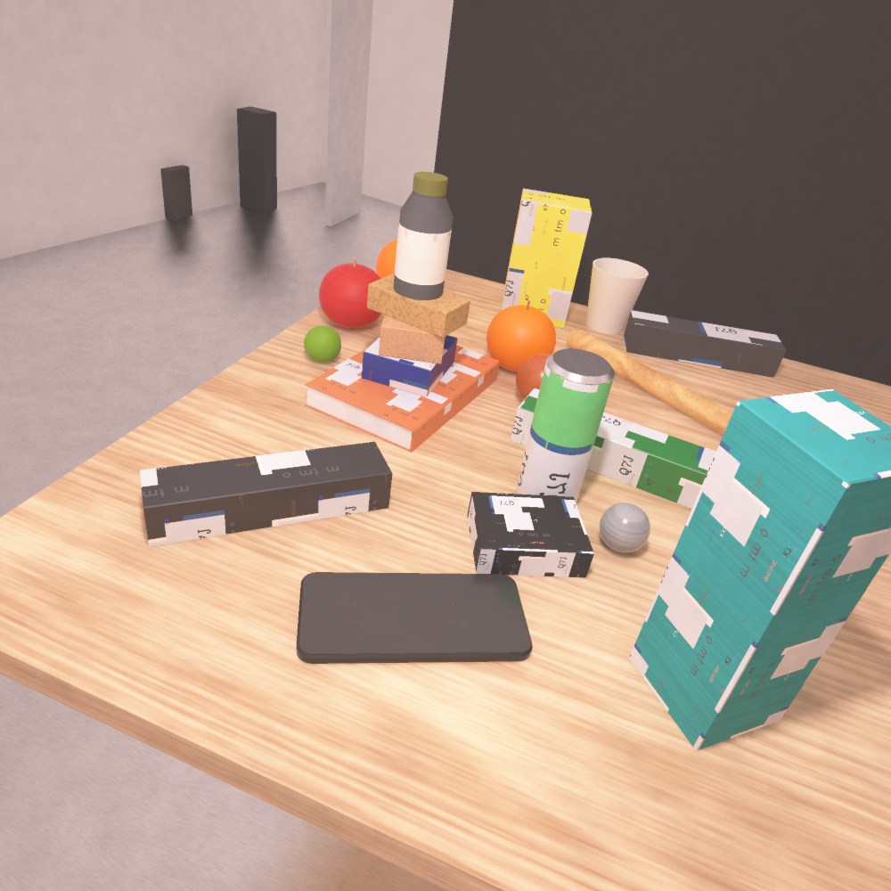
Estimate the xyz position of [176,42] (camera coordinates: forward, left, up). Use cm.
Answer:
(283.7, 109.1, 163.7)

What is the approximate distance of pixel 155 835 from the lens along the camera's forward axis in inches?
39.76

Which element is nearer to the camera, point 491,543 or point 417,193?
point 491,543

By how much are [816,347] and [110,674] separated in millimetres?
1031

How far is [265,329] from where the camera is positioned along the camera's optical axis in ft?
7.76

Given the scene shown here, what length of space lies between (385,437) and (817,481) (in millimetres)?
401

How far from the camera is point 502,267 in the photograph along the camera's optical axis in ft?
3.84

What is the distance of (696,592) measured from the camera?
405 mm

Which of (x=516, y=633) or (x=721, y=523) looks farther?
(x=516, y=633)

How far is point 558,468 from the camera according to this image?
560mm

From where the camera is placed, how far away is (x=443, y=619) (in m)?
0.47

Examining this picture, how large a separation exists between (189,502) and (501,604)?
231 millimetres

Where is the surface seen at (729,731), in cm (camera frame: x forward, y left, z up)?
(42.3, -17.2, -17.3)

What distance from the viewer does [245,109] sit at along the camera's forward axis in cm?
315.3

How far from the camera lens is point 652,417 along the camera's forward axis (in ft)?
2.47

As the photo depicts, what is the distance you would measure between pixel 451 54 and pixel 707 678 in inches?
37.94

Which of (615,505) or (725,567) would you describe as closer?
(725,567)
